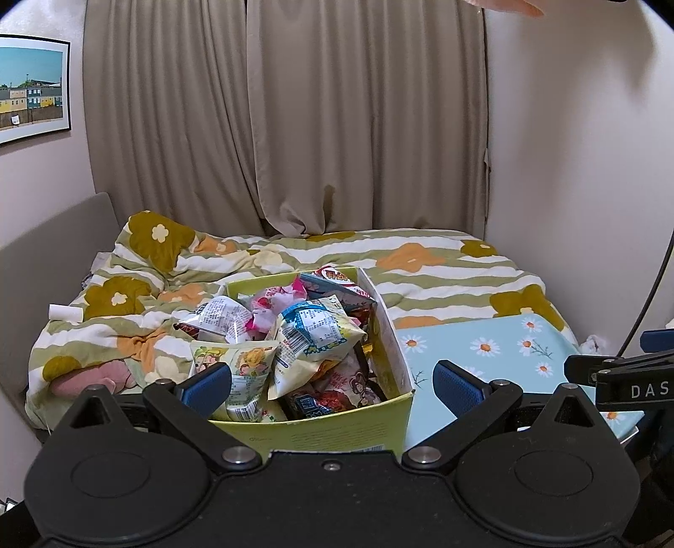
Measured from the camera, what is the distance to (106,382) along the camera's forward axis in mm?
655

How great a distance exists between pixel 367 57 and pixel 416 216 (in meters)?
0.872

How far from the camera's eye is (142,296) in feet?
3.138

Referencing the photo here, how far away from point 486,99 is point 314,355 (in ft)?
5.433

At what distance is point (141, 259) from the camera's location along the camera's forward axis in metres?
1.120

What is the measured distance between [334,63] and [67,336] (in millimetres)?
1492

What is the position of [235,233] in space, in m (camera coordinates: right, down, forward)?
(-0.509, -0.318, 1.591)

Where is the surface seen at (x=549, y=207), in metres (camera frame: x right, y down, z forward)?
(0.910, -0.361, 1.050)

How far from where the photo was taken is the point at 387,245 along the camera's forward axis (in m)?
1.315

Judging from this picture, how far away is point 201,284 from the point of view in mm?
1124

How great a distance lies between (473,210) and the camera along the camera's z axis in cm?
157.7

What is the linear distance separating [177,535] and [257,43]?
1551 millimetres

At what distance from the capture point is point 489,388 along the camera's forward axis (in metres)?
0.095

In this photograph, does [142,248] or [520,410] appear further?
[142,248]

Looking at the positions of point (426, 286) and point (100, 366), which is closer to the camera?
point (100, 366)

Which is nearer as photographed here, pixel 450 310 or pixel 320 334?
pixel 320 334

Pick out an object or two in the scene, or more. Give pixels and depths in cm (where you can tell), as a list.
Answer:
- silver bag (219,316): 36.6 cm
- box (337,434): 29.6 cm
- red-and-grey pack (337,287)

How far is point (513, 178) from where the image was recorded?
1.261m
